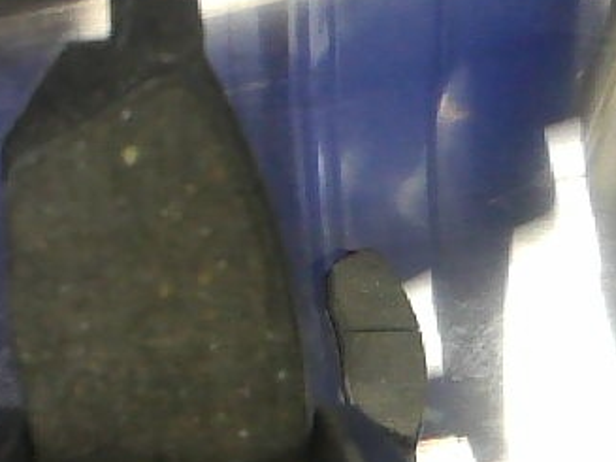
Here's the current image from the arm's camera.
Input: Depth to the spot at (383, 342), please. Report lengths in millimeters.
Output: The spot at (383, 342) sits about 401 millimeters away.
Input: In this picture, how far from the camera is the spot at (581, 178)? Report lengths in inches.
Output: Somewhere near 20.0 inches.
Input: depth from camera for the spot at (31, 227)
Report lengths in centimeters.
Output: Roughly 10.2 centimeters from the viewpoint.
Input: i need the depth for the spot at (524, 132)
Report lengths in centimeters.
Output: Roughly 53.0 centimeters.
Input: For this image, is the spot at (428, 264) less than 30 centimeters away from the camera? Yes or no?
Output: No
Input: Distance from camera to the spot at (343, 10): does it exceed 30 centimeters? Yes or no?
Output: Yes
